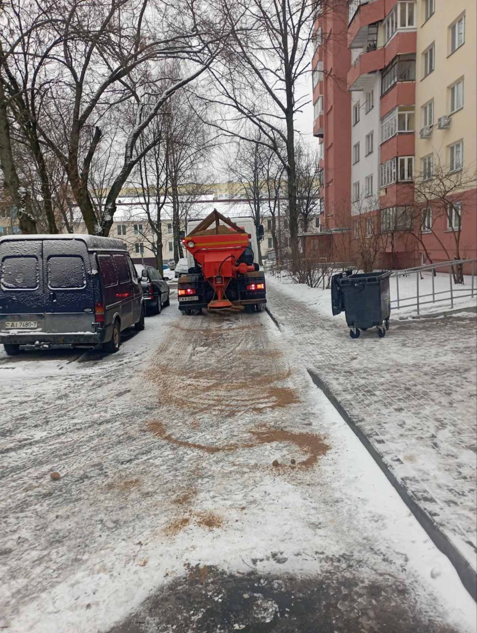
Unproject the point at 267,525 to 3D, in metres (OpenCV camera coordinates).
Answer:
(0.19, 1.38, 3.30)

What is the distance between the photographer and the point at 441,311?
10203 mm

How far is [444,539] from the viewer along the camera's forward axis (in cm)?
285

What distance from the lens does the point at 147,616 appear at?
2.55 metres

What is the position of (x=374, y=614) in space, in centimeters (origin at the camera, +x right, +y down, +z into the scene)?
(68, 148, 249)

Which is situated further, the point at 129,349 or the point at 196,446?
the point at 129,349

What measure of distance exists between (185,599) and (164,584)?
18cm

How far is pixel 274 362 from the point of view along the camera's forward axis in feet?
26.8

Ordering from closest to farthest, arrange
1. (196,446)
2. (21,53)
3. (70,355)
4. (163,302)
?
(196,446)
(70,355)
(21,53)
(163,302)

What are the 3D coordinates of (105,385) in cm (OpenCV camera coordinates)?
(-191, 99, 720)

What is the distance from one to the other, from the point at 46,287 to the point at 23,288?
39cm

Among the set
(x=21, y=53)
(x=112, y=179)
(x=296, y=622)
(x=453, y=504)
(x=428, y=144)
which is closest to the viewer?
(x=296, y=622)

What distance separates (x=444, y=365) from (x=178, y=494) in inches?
151

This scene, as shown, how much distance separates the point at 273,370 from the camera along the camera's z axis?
7613 millimetres

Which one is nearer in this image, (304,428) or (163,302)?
(304,428)

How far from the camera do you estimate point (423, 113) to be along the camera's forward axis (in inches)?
973

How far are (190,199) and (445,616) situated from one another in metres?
43.7

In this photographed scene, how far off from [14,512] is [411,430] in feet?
10.8

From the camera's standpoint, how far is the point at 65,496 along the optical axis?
12.7 feet

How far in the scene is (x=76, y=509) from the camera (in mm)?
3662

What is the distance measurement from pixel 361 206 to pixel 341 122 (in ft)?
43.5

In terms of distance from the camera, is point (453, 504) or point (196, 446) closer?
point (453, 504)

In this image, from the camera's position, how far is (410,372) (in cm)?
632
